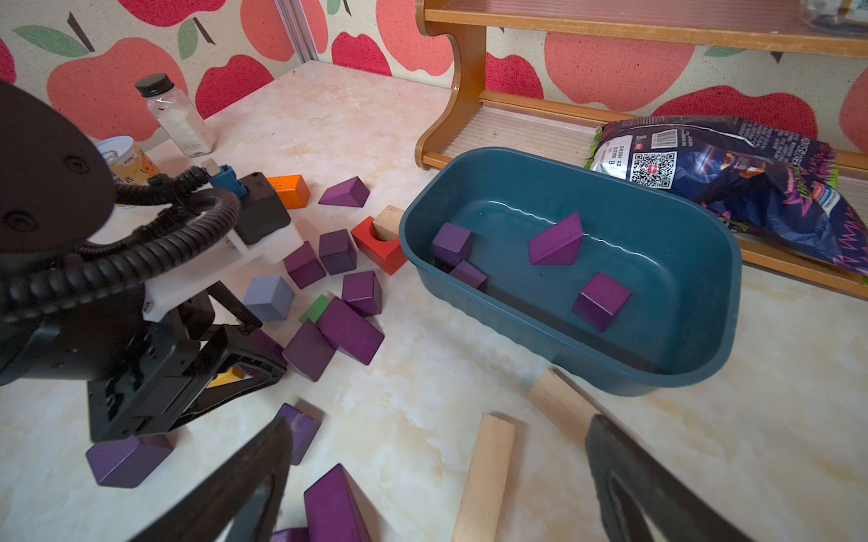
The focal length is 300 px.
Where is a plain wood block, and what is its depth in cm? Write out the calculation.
Location: (477, 520)
Endpoints: (467, 477), (505, 484)
Apparent span = √((505 − 467)² + (484 − 477)²) = 39 px
Real span ≈ 2.4 cm
Depth = focal length × real span ÷ apparent span = 300 × 2.4 ÷ 39 = 18.5 cm
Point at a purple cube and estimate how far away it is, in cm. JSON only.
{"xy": [604, 296], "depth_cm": 24.5}
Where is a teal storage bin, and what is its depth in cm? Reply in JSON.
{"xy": [655, 241], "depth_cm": 28.0}
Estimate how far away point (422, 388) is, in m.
0.249
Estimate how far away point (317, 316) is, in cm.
27.3
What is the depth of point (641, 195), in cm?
26.7
